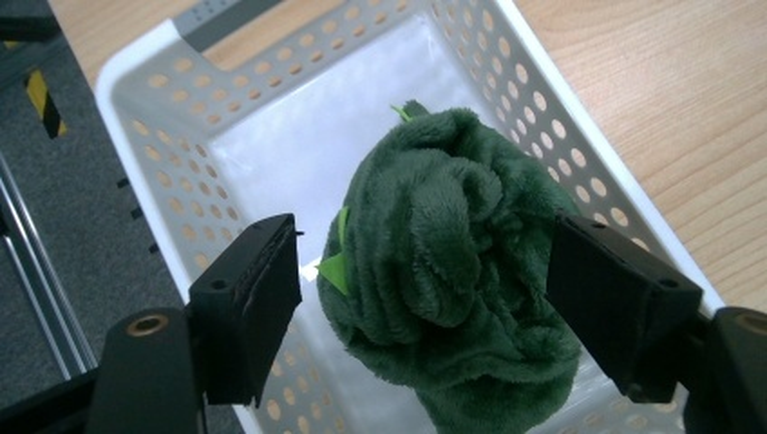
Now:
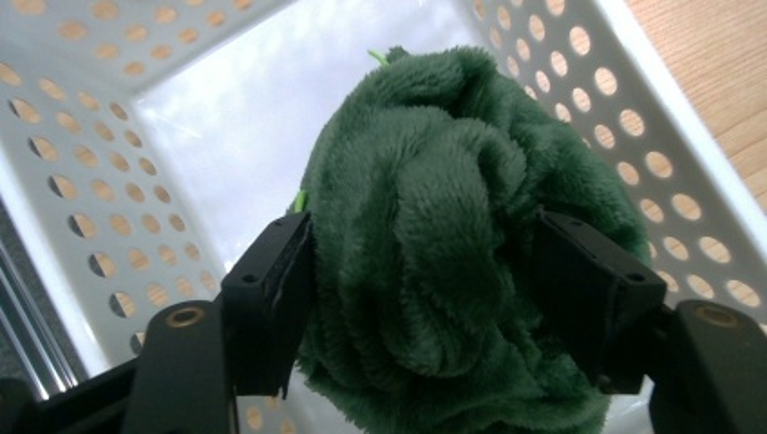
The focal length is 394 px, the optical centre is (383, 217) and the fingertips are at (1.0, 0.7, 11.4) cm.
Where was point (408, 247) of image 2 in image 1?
[418, 236]
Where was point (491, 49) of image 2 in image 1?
[482, 104]
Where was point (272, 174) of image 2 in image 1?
[313, 198]
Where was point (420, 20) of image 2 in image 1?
[429, 80]
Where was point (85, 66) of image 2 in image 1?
[184, 119]
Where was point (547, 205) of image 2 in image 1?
[521, 217]
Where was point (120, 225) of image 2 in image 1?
[209, 233]
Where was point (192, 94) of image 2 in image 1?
[254, 138]
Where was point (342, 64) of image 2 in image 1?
[370, 112]
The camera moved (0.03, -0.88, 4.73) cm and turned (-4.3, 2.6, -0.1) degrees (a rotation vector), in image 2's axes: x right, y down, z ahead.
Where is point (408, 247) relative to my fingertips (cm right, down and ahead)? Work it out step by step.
In image 1: (418, 236)
Lens distortion: small
Corrected for the turn = (418, 236) rotated by (4.3, -2.6, 0.1) degrees = (400, 206)
Disparity in y = 206 − 247 = -41 px
Pixels from centre = 206 − 217 = -11 px
Depth = (focal length × move down − pixels from centre × move ahead) ÷ disparity = (394 × (-0.88) − (-11) × 4.73) ÷ (-41) = (-346.72 − (-52.03)) ÷ (-41) = -294.69 ÷ (-41) = 7.2 cm
Right of the camera = (x − centre x) × depth ÷ focal length = (408 − 383) × 7.2 ÷ 394 = 0.5 cm
Down from the camera = (y − centre y) × depth ÷ focal length = (247 − 217) × 7.2 ÷ 394 = 0.5 cm
Offset = (right, down, depth) − fingertips = (0.5, 0.5, 7.2) − (1.0, 0.7, 11.4) = (-0.5, -0.2, -4.2) cm
Would closing now pinch that exact spot? maybe
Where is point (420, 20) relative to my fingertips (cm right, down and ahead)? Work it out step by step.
In image 1: (429, 80)
Lens distortion: small
Corrected for the turn = (429, 80) rotated by (4.3, -2.6, 0.1) degrees = (412, 47)
Disparity in y = 47 − 20 = 27 px
Pixels from centre = 47 − 217 = -170 px
Depth = (focal length × move down − pixels from centre × move ahead) ÷ disparity = (394 × (-0.88) − (-170) × 4.73) ÷ 27 = (-346.72 − (-804.1)) ÷ 27 = 457.38 ÷ 27 = 16.9 cm
Right of the camera = (x − centre x) × depth ÷ focal length = (420 − 383) × 16.9 ÷ 394 = 1.6 cm
Down from the camera = (y − centre y) × depth ÷ focal length = (20 − 217) × 16.9 ÷ 394 = -8.4 cm
Offset = (right, down, depth) − fingertips = (1.6, -8.4, 16.9) − (1.0, 0.7, 11.4) = (0.6, -9.1, 5.5) cm
Would closing now pinch that exact spot? no
